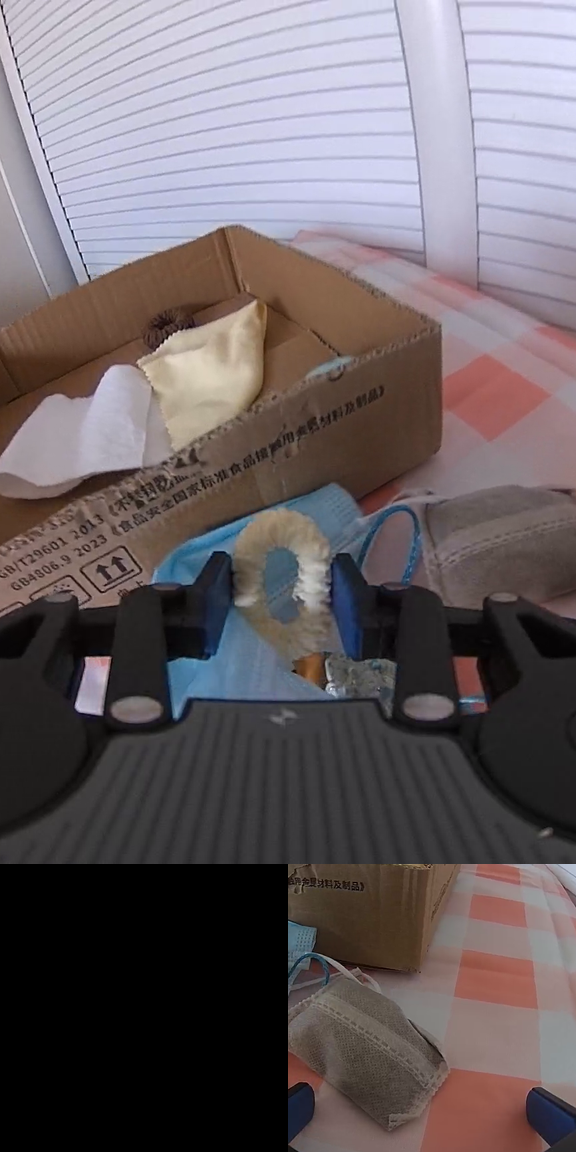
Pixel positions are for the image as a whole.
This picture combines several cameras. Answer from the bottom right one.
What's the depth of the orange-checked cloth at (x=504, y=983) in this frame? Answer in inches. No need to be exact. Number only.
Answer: 9
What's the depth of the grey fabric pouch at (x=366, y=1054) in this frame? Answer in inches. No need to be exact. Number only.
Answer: 6
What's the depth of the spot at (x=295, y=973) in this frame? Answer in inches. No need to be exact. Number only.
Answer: 7
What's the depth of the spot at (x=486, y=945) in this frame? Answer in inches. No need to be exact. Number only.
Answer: 10
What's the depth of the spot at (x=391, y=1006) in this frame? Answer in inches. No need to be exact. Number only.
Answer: 6
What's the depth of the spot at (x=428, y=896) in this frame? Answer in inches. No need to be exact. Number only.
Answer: 7
